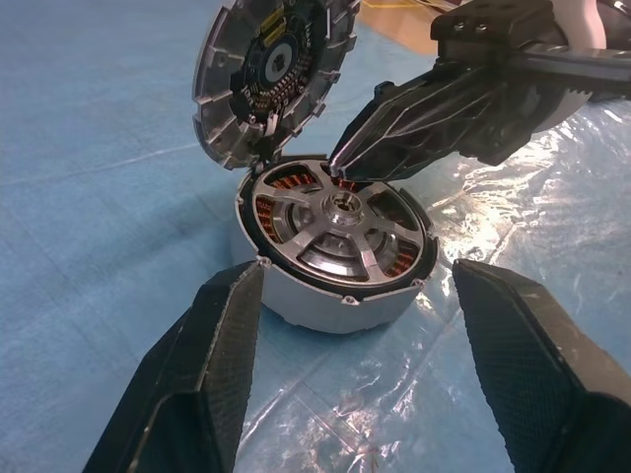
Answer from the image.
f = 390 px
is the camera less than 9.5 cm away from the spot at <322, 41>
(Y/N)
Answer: N.
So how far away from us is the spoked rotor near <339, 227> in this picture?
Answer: 16.5 cm.
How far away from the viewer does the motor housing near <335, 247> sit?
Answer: 16.0 cm.
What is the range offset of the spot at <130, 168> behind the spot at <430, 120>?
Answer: 6.9 cm.
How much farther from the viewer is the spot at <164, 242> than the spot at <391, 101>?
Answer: 3.6 cm.
